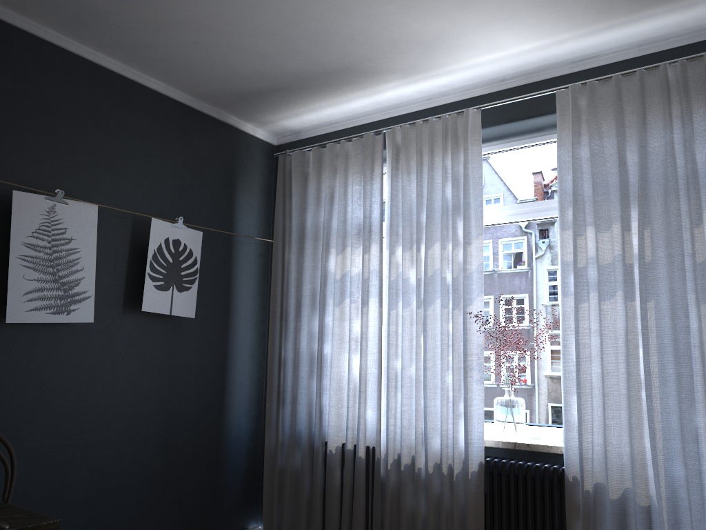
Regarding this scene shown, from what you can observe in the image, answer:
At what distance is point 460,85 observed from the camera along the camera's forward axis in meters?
3.86

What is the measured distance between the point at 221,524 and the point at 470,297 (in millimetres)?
2290

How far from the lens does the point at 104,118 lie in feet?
11.8

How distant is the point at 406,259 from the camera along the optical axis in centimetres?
377

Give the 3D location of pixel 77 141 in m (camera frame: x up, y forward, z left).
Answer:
(0.75, 3.45, 1.55)

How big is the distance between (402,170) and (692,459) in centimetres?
222

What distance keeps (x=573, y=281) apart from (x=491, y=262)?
0.75 meters

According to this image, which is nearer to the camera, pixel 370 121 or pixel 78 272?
pixel 78 272

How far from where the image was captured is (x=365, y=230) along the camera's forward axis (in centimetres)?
399

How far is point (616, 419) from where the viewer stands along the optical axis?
298 cm

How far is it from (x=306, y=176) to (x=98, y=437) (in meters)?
2.19

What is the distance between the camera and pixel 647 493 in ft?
9.32

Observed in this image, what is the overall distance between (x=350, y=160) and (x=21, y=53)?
2.03m

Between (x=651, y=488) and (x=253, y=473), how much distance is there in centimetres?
265

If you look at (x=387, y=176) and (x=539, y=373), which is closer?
(x=539, y=373)

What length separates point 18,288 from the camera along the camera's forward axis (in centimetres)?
303

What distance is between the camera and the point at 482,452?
339 cm

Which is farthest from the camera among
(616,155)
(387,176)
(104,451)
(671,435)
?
(387,176)

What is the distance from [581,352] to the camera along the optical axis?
310cm

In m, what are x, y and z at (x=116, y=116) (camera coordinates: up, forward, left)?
(0.94, 3.66, 1.42)

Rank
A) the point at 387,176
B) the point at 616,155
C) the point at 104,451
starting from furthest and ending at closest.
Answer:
the point at 387,176 > the point at 104,451 > the point at 616,155

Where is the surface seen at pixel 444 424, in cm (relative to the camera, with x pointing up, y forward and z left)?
(-85, 347, -52)

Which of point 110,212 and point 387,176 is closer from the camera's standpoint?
point 110,212
